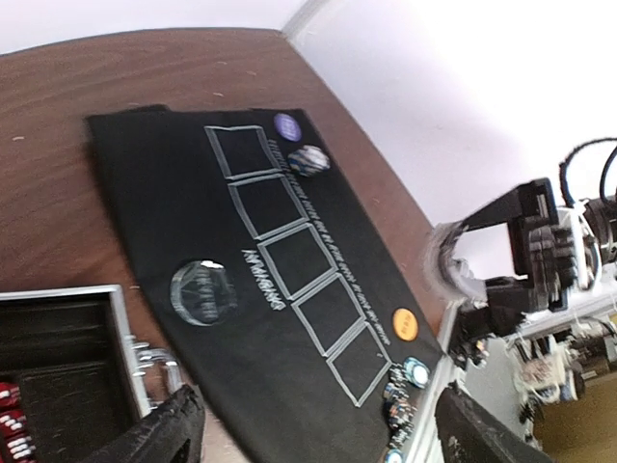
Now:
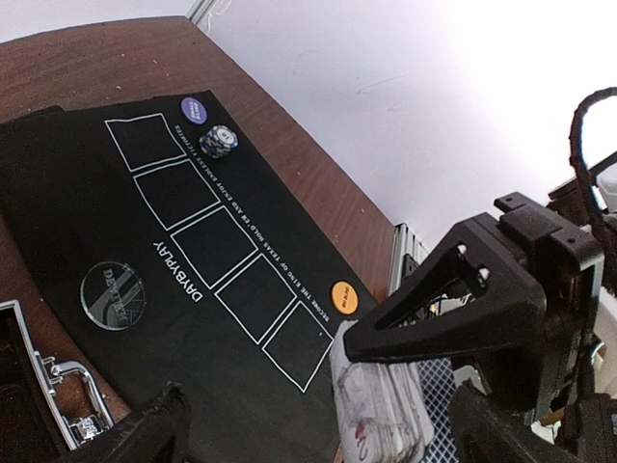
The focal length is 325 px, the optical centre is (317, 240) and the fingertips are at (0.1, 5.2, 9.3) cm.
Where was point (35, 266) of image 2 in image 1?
[134, 255]
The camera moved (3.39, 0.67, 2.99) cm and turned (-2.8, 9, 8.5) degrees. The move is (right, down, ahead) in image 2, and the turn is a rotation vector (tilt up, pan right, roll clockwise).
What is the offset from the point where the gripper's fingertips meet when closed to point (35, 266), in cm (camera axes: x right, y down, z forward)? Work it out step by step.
In image 1: (134, 255)
Lens distortion: too large to triangulate
Estimated depth ~ 19.6 cm
Right of the camera ~ -23.2 cm
Down from the camera ~ 2.1 cm
From the fingertips = (right, down, depth) - fingertips = (-23.2, 2.1, 19.6) - (0.1, 5.2, 9.3) = (-23.3, -3.1, 10.3) cm
Between the fingers? no
